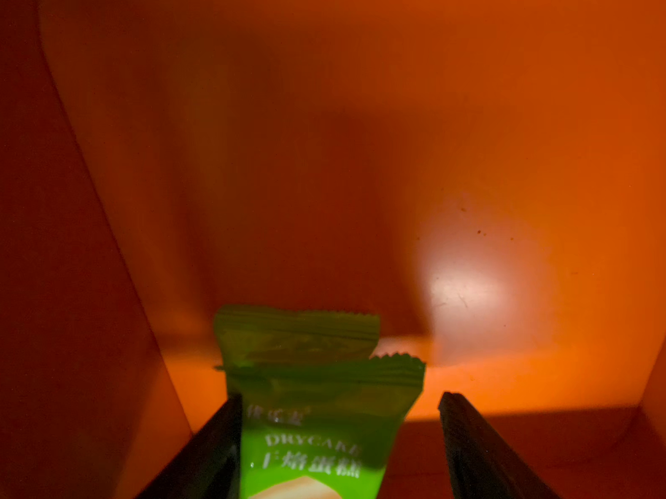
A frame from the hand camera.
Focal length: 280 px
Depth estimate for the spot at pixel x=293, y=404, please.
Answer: 7.8 cm
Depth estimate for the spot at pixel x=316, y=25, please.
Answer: 7.1 cm
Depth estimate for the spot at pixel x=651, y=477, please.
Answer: 10.4 cm
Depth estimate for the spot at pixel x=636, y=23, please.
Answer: 6.6 cm
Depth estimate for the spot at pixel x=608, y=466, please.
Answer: 11.6 cm
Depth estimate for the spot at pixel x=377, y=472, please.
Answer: 8.0 cm
